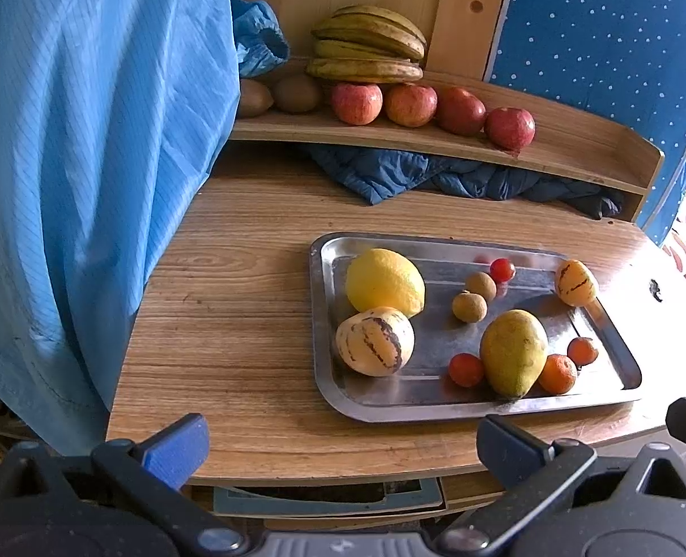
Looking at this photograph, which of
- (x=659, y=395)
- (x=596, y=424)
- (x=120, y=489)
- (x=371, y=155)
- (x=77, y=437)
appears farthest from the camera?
(x=371, y=155)

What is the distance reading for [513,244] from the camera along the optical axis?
0.457 m

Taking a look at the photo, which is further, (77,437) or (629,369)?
(77,437)

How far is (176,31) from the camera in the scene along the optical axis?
1.110ft

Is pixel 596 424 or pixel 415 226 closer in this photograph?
pixel 596 424

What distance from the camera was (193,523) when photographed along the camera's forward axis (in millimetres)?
59

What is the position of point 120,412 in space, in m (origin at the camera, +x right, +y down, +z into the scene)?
(-0.145, 0.085, 0.234)

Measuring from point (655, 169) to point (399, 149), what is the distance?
0.437 m

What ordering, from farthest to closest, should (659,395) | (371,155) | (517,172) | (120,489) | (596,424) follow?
(517,172), (371,155), (659,395), (596,424), (120,489)

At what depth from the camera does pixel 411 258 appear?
40.0cm

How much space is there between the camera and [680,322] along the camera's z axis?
0.398m

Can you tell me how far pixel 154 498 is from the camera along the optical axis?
65 millimetres

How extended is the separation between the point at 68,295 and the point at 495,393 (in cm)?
35.2

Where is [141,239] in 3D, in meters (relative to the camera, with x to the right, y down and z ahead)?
(-0.155, -0.032, 0.296)

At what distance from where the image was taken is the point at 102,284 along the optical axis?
29.7 cm

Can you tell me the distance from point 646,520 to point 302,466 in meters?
0.207

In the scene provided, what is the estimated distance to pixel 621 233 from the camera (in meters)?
0.546

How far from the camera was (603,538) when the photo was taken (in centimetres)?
4.9

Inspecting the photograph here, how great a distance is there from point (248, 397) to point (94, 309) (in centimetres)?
16.1

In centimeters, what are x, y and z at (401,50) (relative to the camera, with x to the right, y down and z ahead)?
(7.0, -27.7, 44.8)

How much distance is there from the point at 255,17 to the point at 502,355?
0.425 metres

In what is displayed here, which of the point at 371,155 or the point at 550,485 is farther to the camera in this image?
the point at 371,155

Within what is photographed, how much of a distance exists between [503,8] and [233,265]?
1.633 feet
